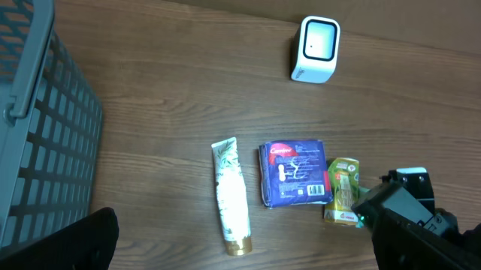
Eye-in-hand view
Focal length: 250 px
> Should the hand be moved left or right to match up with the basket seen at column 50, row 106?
left
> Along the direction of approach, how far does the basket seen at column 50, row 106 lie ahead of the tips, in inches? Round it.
about 8 inches
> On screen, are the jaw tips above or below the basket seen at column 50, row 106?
below
